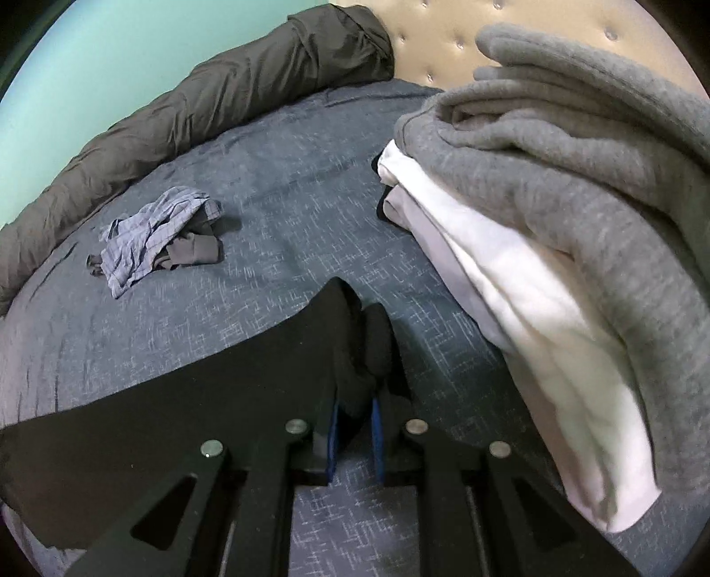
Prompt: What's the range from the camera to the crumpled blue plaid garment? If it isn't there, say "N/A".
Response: 28.4 cm

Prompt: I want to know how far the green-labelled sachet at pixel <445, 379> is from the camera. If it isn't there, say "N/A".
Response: N/A

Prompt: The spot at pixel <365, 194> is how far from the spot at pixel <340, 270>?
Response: 11.2 cm

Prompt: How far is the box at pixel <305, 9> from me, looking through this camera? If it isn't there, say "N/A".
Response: N/A

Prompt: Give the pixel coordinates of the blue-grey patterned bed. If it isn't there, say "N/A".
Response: <289, 187>

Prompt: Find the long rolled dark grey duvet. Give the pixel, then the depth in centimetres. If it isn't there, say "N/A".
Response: <199, 97>, 44.3 cm

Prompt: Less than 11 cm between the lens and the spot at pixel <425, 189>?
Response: no

